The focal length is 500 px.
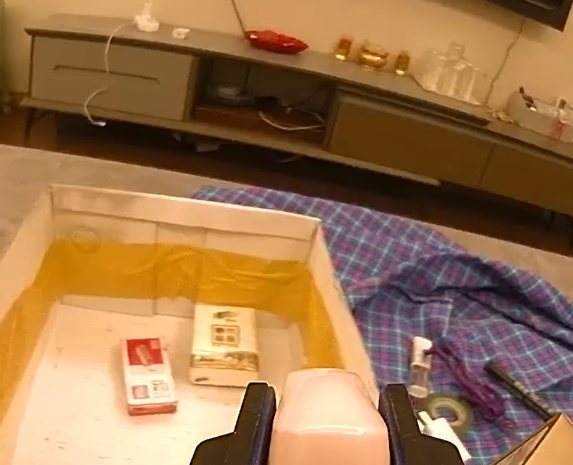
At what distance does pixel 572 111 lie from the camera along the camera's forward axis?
1836mm

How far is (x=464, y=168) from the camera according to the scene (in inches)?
66.33

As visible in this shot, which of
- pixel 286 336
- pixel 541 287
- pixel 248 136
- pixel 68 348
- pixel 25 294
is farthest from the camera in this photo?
pixel 248 136

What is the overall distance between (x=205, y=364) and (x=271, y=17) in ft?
5.55

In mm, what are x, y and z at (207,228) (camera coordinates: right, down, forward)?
(-63, -4, 393)

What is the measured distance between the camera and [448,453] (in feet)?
0.28

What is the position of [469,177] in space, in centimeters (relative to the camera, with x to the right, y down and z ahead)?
(65.5, -20.7, 170.0)

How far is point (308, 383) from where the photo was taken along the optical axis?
0.11m

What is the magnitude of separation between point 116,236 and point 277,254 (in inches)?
5.28

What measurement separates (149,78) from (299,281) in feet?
4.50

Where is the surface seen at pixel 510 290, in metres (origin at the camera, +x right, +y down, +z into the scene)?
(0.265, 0.066, 0.544)

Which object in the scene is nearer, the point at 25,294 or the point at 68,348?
the point at 25,294

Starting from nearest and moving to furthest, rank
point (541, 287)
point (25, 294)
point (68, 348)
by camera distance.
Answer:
point (25, 294) → point (68, 348) → point (541, 287)

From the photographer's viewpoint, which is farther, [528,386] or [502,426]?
[528,386]

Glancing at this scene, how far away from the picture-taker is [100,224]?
382mm

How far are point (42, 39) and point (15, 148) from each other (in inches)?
42.47

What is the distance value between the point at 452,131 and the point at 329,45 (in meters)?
0.60

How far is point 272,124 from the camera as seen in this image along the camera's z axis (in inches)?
66.89

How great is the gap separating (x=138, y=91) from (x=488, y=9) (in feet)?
4.47

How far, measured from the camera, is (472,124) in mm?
1635

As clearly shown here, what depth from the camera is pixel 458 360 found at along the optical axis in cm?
45.3

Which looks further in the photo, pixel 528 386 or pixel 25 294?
pixel 528 386

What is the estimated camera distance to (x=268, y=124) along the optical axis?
1.70 metres
